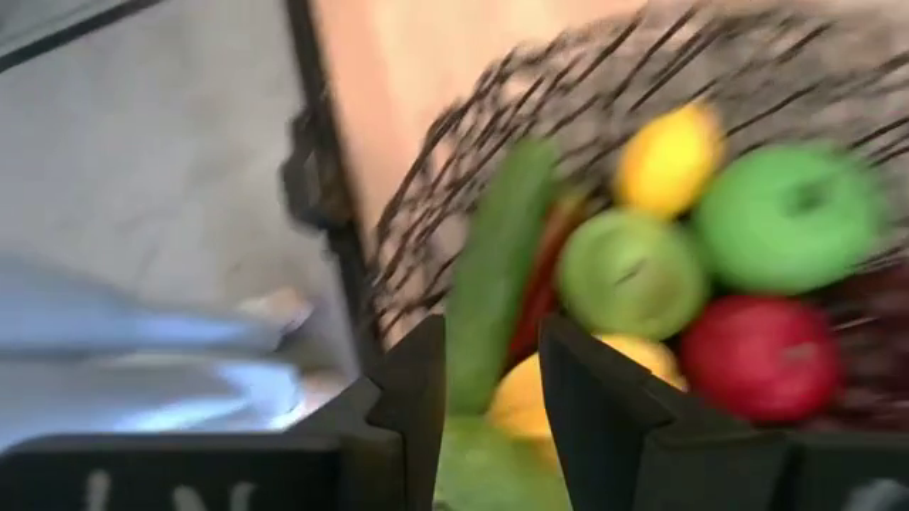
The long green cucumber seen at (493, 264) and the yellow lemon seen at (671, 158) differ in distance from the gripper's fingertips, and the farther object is the yellow lemon.
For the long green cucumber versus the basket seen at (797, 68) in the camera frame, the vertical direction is down.
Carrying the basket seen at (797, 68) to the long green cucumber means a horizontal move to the left in the frame.
